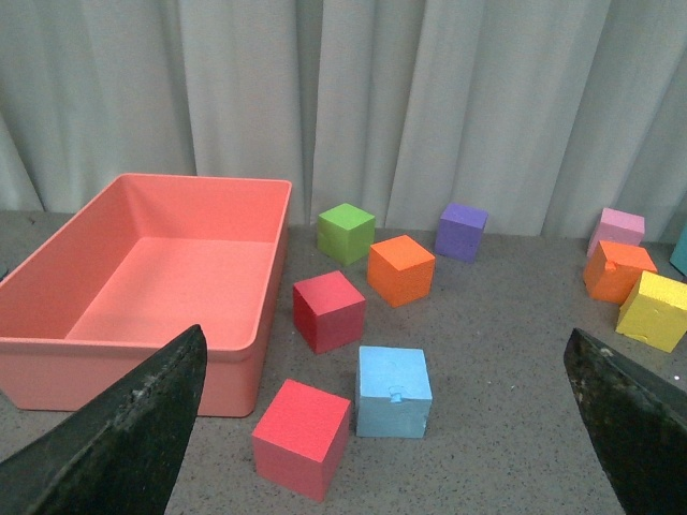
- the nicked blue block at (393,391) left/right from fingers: 3.3 centimeters right.
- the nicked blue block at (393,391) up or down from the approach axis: Down.
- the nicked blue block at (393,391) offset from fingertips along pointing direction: 18.3 centimeters.
